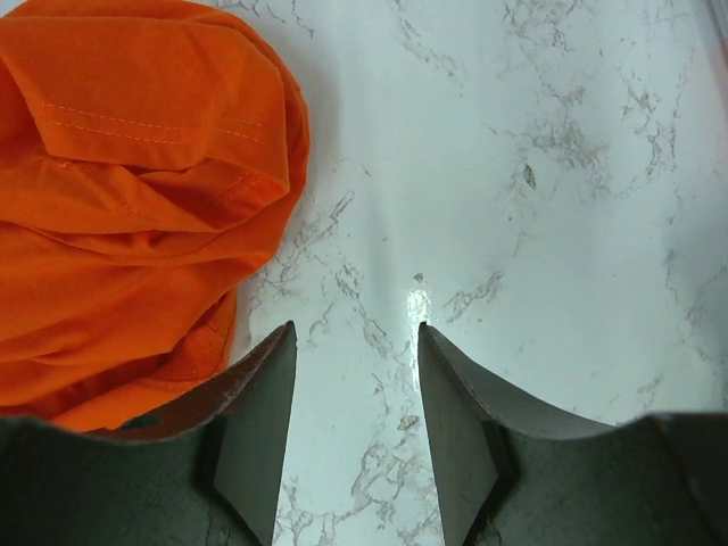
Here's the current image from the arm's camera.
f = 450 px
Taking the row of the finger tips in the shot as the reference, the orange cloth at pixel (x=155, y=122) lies above it.
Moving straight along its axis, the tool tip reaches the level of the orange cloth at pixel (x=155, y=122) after 0.085 meters.
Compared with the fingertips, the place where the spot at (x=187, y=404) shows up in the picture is lower.
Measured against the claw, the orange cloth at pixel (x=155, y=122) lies left.
